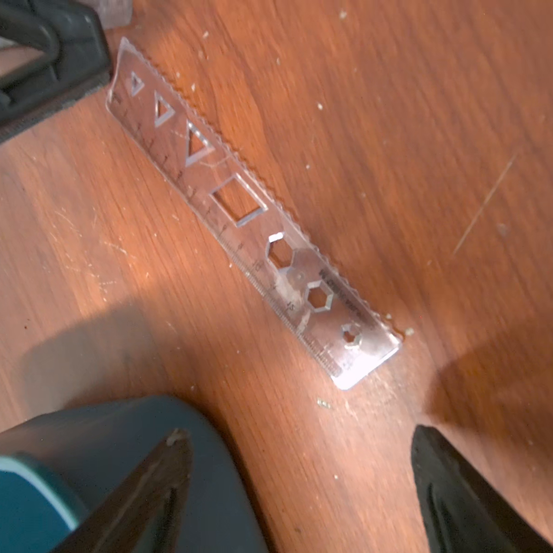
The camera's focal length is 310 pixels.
how far till the fingertips are even with the ruler seen at (320, 308)
4.5 cm.
